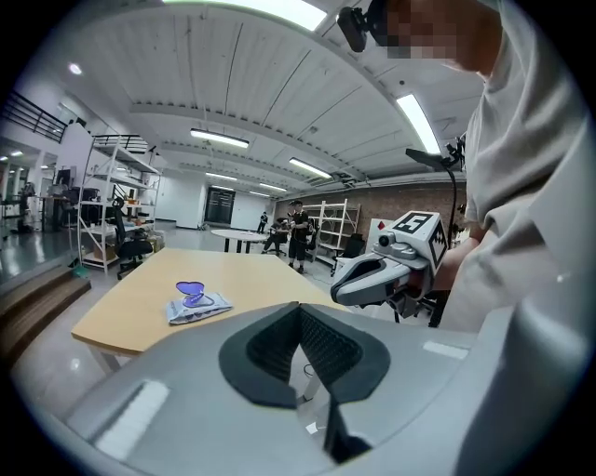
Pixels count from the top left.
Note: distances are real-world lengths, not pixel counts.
The distance of pixel x=305, y=179 from pixel x=222, y=184 is about 3.46m.
The distance of pixel x=353, y=195 from pixel x=380, y=204 is about 1.06m.
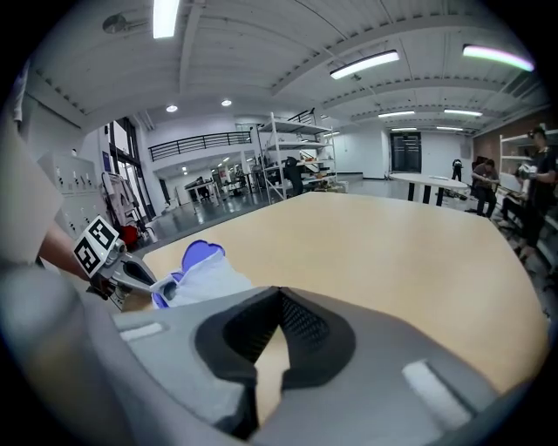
The distance of pixel x=307, y=132 from pixel x=334, y=241 is about 3.86m.
The distance of pixel x=397, y=260 from pixel x=199, y=225 is about 2.83m.
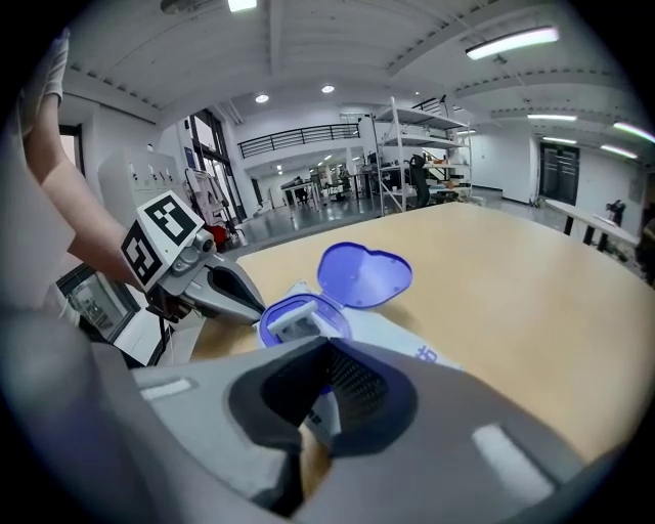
The distance of pixel x=246, y=260 from pixel x=217, y=217 is about 2.85m.
The distance of pixel x=462, y=238 from pixel x=377, y=303 is about 0.35m.
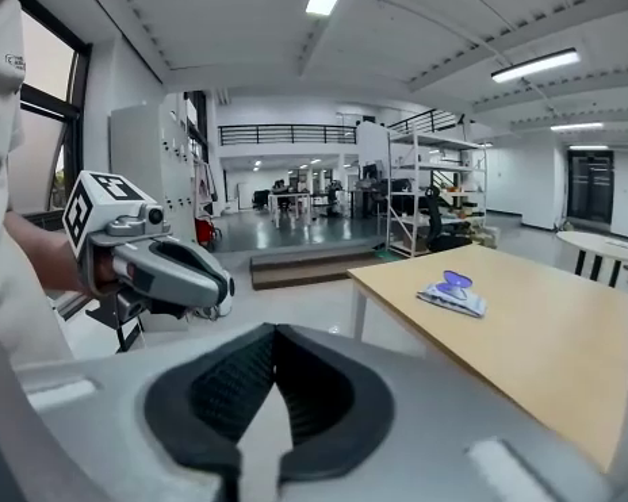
The distance of pixel x=454, y=232 from pixel x=209, y=284 is about 3.10m.
The distance of pixel x=226, y=313 from pixel x=328, y=80 is about 3.33m.
